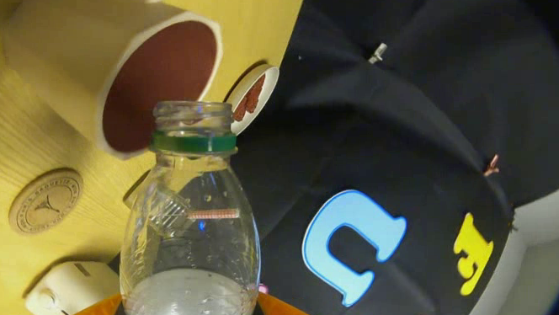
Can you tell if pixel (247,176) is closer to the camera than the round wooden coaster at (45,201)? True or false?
False
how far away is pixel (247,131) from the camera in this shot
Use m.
~0.781 m
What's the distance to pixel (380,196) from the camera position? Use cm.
~81.0 cm
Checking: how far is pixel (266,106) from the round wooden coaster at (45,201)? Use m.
~0.708 m
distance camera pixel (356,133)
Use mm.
~874 mm
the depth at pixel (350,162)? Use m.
~0.825 m
